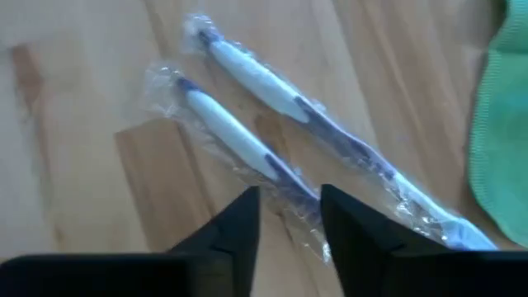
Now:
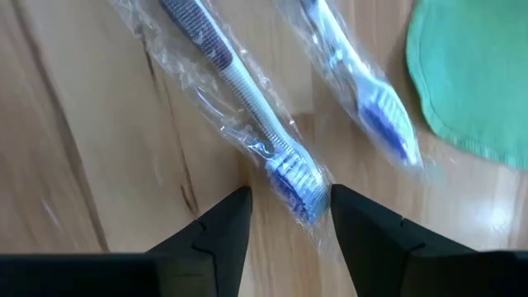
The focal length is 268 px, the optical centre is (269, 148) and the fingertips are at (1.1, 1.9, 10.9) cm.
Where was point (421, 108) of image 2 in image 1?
[500, 230]
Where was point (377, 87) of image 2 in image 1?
[457, 225]
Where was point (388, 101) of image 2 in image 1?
[472, 236]
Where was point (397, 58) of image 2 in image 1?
[462, 195]
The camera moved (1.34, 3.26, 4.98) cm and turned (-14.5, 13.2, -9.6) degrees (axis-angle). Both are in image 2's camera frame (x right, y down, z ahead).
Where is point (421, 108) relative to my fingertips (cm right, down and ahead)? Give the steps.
Same point in image 1: (500, 230)
Lens distortion: small
Without the rotation = (500, 230) rotated by (14.5, -13.2, 9.6) degrees = (393, 179)
Parallax in y = 179 - 108 = 71 px
Pixels from centre = 179 - 148 = 31 px
Depth = (focal length × move down - pixels from centre × move ahead) / parallax = (268 × 3.26 - 31 × 4.98) / 71 = (873.68 - 154.38) / 71 = 719.3 / 71 = 10.1 cm
Right of the camera = (x - centre x) × depth / focal length = (421 - 269) × 10.1 / 268 = 5.7 cm
Down from the camera = (y - centre y) × depth / focal length = (108 - 148) × 10.1 / 268 = -1.5 cm
Offset = (right, down, depth) - fingertips = (5.7, -1.5, 10.1) - (1.1, 1.9, 10.9) = (4.6, -3.4, -0.8) cm
Is that point where the fingertips would close? no
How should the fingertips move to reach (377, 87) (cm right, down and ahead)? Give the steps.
Same point in image 1: (457, 225)
Lens distortion: small
Without the rotation = (457, 225) rotated by (14.5, -13.2, 9.6) degrees = (363, 171)
Parallax in y = 171 - 87 = 84 px
Pixels from centre = 171 - 148 = 23 px
Depth = (focal length × move down - pixels from centre × move ahead) / parallax = (268 × 3.26 - 23 × 4.98) / 84 = (873.68 - 114.54) / 84 = 759.14 / 84 = 9.0 cm
Right of the camera = (x - centre x) × depth / focal length = (377 - 269) × 9.0 / 268 = 3.6 cm
Down from the camera = (y - centre y) × depth / focal length = (87 - 148) × 9.0 / 268 = -2.0 cm
Offset = (right, down, depth) - fingertips = (3.6, -2.0, 9.0) - (1.1, 1.9, 10.9) = (2.5, -3.9, -1.9) cm
Is that point where the fingertips would close? no
